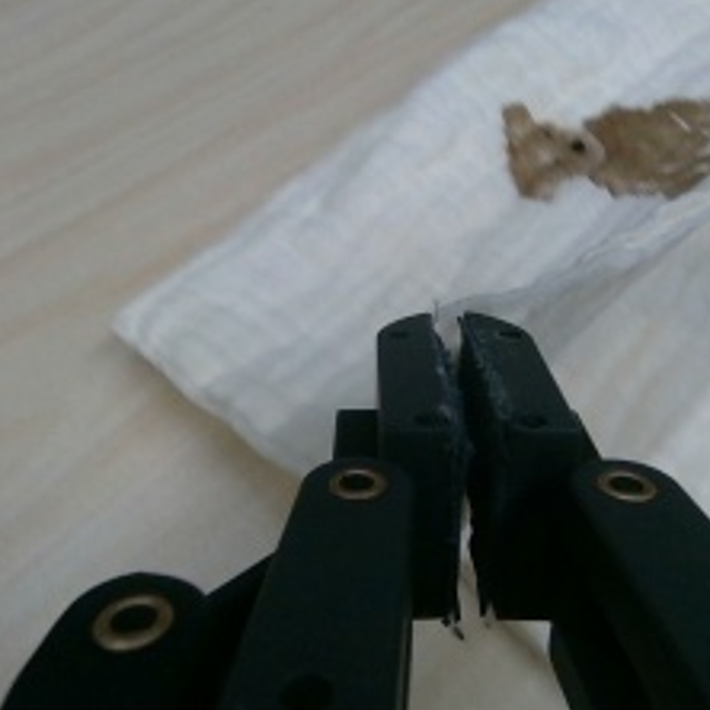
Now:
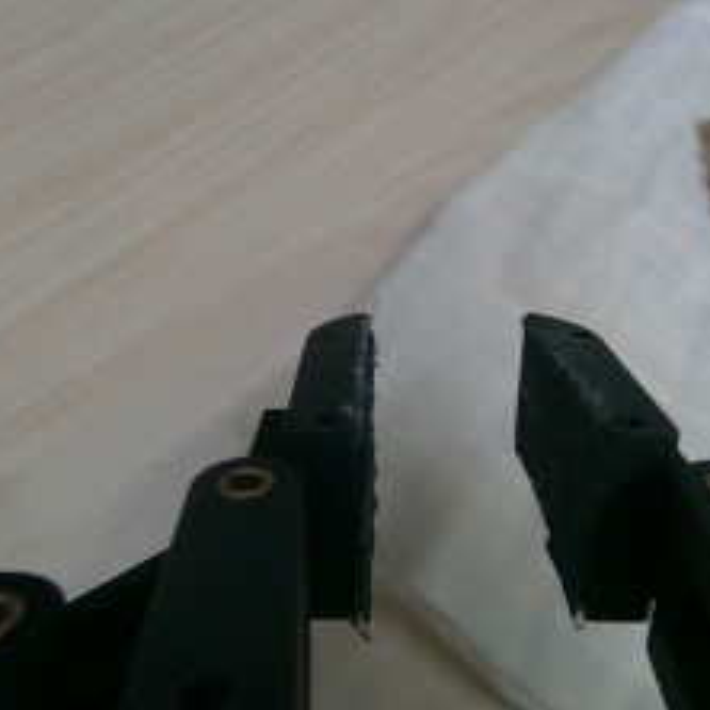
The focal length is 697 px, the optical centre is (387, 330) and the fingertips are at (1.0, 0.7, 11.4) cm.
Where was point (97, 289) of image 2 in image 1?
[45, 249]
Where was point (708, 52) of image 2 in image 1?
[513, 55]
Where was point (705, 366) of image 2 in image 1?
[475, 265]
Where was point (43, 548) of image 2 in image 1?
out of view
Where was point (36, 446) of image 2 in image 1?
out of view
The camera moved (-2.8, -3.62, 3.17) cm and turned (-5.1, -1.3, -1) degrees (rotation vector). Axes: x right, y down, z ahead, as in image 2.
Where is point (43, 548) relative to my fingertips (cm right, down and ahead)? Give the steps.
Same point in image 1: out of view, so can't triangulate
Depth ≈ 13.4 cm
Right of the camera = (x − centre x) × depth ÷ focal length = (43 − 387) × 13.4 ÷ 697 = -6.6 cm
Down from the camera = (y − centre y) × depth ÷ focal length = (548 − 330) × 13.4 ÷ 697 = 4.2 cm
From the fingertips = (right, down, depth) − fingertips = (-6.6, 4.2, 13.4) − (1.0, 0.7, 11.4) = (-7.6, 3.5, 2.0) cm
Between the fingers? no
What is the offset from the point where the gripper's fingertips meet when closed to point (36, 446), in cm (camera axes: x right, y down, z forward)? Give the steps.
Same point in image 1: out of view, so can't triangulate
Depth ≈ 14.3 cm
Right of the camera = (x − centre x) × depth ÷ focal length = (36 − 387) × 14.3 ÷ 697 = -7.2 cm
Down from the camera = (y − centre y) × depth ÷ focal length = (446 − 330) × 14.3 ÷ 697 = 2.4 cm
From the fingertips = (right, down, depth) − fingertips = (-7.2, 2.4, 14.3) − (1.0, 0.7, 11.4) = (-8.2, 1.7, 2.9) cm
Between the fingers? no
